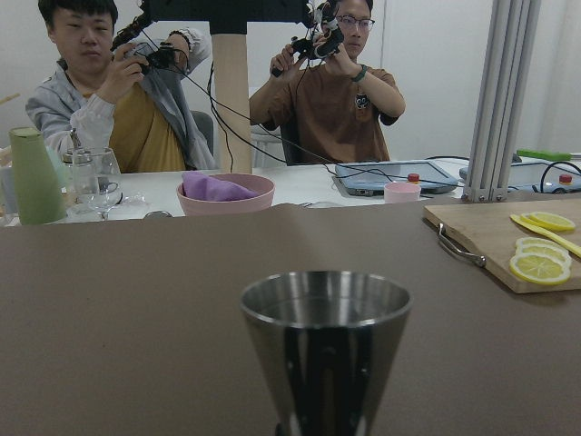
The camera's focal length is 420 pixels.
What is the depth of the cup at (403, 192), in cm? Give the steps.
Physical size ≈ 7.0 cm
Edges: (384, 192), (419, 192)
Size in the image = 419 - 384 = 35 px
Distance = focal length × physical size / size in the image = 420 × 7.0 / 35 = 84.0 cm
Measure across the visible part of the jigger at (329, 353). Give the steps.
Physical size ≈ 5.2 cm
Edges: (257, 353), (394, 353)
Size in the image = 394 - 257 = 137 px
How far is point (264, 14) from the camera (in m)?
1.131
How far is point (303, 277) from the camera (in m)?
0.202
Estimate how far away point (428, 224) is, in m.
0.632
